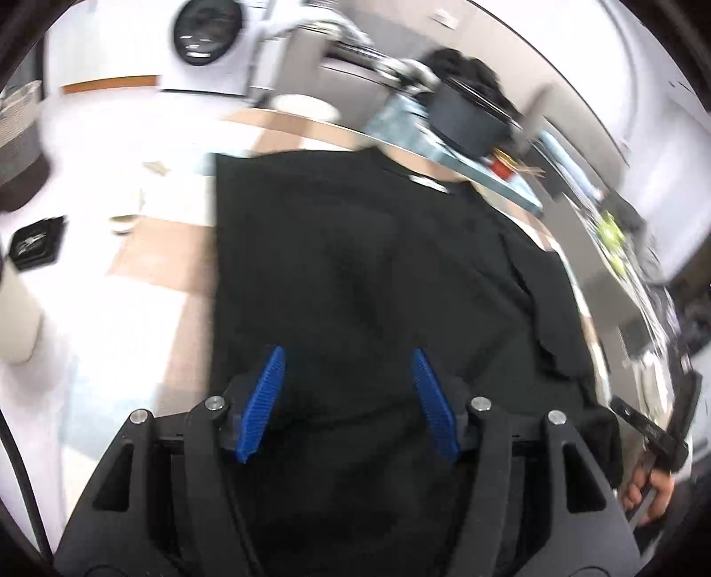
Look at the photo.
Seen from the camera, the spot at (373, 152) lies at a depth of 343 mm.
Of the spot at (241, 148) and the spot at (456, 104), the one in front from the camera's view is the spot at (241, 148).
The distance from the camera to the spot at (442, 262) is 278 mm.
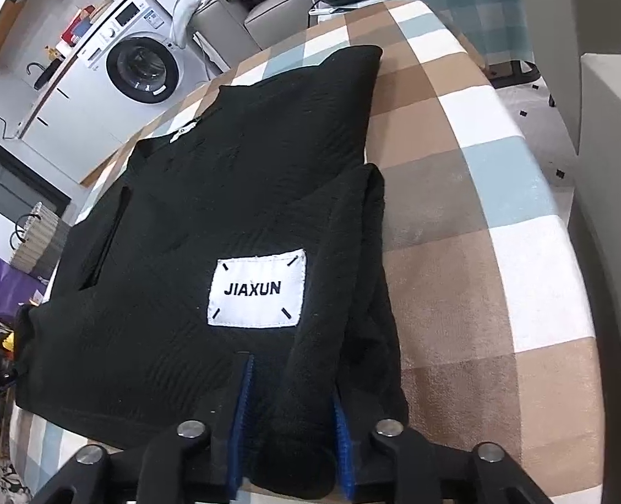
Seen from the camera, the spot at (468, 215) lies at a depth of 174 mm.
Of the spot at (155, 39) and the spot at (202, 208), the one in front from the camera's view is the spot at (202, 208).
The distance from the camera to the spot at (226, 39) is 1440 mm.
